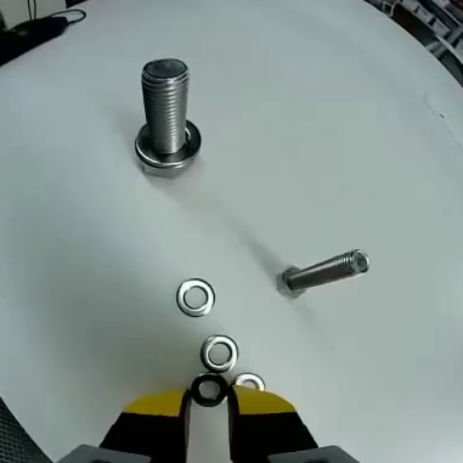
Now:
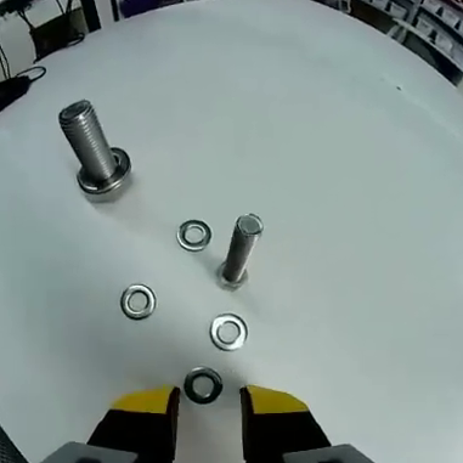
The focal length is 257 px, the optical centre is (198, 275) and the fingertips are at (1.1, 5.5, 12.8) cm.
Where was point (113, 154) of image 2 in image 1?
[185, 128]
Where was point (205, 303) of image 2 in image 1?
[264, 309]
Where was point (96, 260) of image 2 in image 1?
[148, 244]
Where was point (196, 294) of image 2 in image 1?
[255, 298]
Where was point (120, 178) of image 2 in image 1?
[190, 156]
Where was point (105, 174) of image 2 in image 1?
[171, 148]
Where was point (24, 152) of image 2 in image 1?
[57, 101]
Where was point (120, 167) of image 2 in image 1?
[190, 143]
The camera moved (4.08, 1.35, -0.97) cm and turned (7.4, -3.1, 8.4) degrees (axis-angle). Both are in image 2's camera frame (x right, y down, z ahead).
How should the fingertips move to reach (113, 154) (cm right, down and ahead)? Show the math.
Match in image 1: (185, 128)
Lens distortion: too large to triangulate
Estimated depth ≈ 14.6 cm
Right of the camera ≈ -5.5 cm
Down from the camera ≈ -7.8 cm
From the fingertips = (right, down, depth) − fingertips = (-5.5, -7.8, 14.6) − (1.1, 5.5, 12.8) = (-6.6, -13.3, 1.8) cm
Is that point where the fingertips would close? no
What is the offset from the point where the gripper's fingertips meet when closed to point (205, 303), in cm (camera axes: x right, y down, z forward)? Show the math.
Match in image 1: (264, 309)
Lens distortion: small
With the camera's turn undone = (264, 309) rotated by (-7.4, 3.1, -8.4) degrees = (288, 333)
Shift in x = 288 − 205 = 83 px
Pixels from centre = 288 − 198 = 90 px
Depth = (focal length × move right − pixels from centre × move ahead) ÷ shift = (257 × 4.08 − 90 × (-0.97)) ÷ 83 = (1048.56 − (-87.3)) ÷ 83 = 1135.86 ÷ 83 = 13.7 cm
Right of the camera = (x − centre x) × depth ÷ focal length = (205 − 198) × 13.7 ÷ 257 = 0.4 cm
Down from the camera = (y − centre y) × depth ÷ focal length = (303 − 275) × 13.7 ÷ 257 = 1.5 cm
From the fingertips = (right, down, depth) − fingertips = (0.4, 1.5, 13.7) − (1.1, 5.5, 12.8) = (-0.7, -4.0, 0.9) cm
Is that point where the fingertips would close? no
